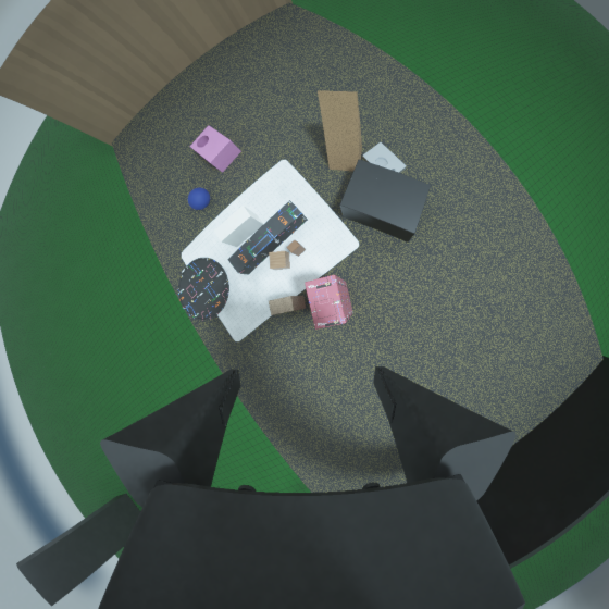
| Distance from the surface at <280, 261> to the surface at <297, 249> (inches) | 1.8 |
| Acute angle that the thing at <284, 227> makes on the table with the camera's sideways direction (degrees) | 40 |
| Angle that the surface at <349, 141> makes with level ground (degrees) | 72 |
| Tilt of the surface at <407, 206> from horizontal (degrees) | 0 |
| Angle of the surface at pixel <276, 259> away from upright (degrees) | 90 |
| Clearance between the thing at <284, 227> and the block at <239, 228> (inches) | 0.9 |
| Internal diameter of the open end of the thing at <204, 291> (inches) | 5.7 |
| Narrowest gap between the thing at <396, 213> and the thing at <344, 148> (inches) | 0.5 |
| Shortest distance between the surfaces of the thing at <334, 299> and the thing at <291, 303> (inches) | 2.0 |
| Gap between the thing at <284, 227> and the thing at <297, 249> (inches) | 1.2 |
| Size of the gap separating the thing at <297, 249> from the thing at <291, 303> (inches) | 3.3 |
